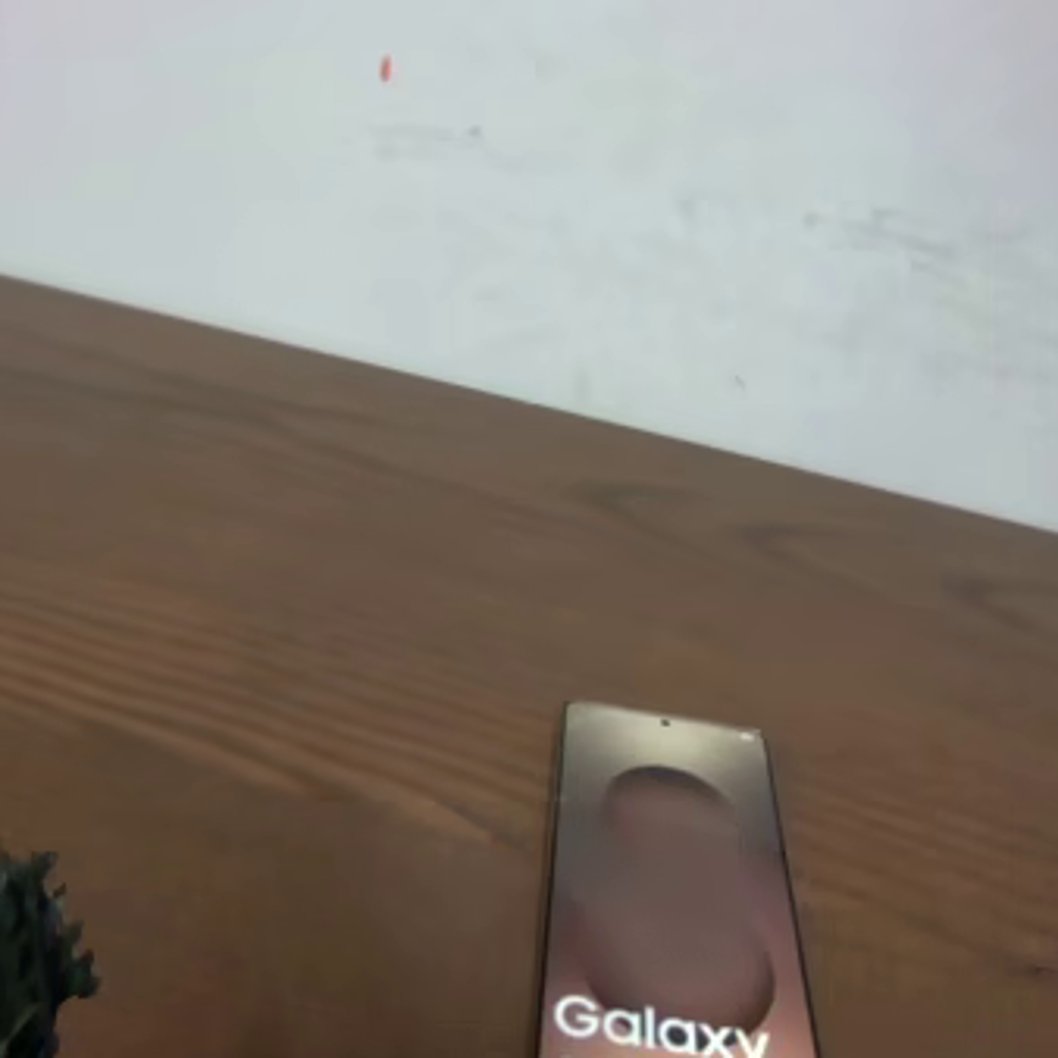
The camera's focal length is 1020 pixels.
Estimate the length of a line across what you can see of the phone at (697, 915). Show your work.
True size ≈ 7.5 cm
Edges: (546, 915), (793, 915)
Size in pixels = 793 - 546 = 247 px
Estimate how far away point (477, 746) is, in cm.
35.6
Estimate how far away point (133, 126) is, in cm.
57.8
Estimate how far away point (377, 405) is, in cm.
57.6
